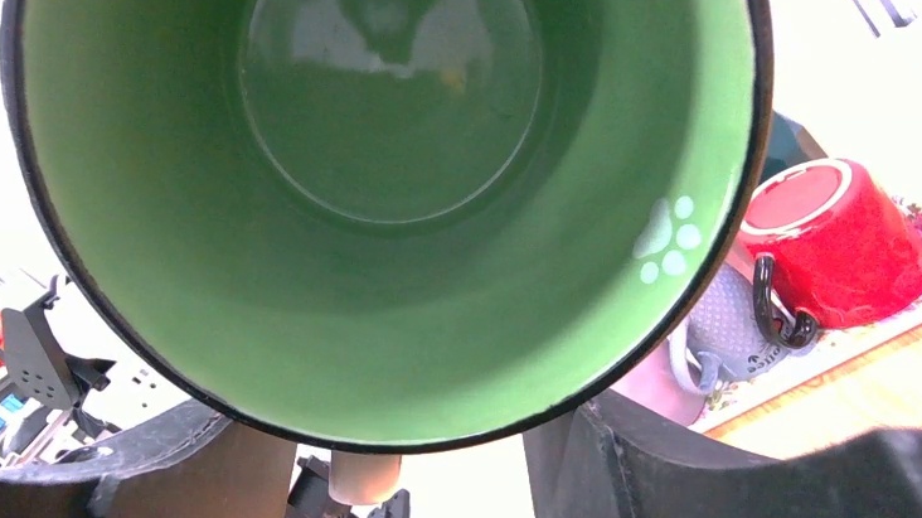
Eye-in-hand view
If this photo were printed on thin paper and viewed from the printed side, on which side would the red mug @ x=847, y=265 be: right or left?
Answer: right
If the gripper swept sideways toward the red mug, which of its sides, right or left, would the gripper reach first, as seen from the camera?
Answer: left
Would moving the gripper left in the camera's view bring it closer to the handle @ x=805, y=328?
Answer: no
